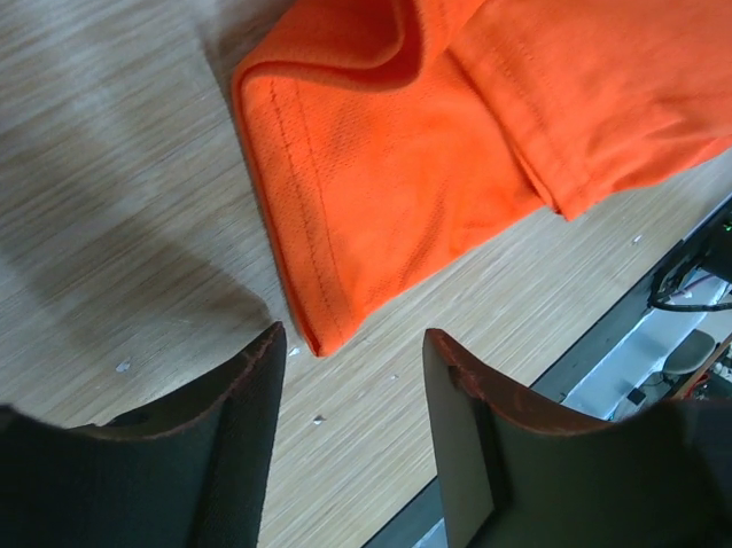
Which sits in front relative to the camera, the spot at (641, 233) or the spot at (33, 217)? The spot at (33, 217).
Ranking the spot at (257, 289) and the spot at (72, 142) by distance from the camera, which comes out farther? The spot at (257, 289).
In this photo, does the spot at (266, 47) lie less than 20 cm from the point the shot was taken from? Yes.
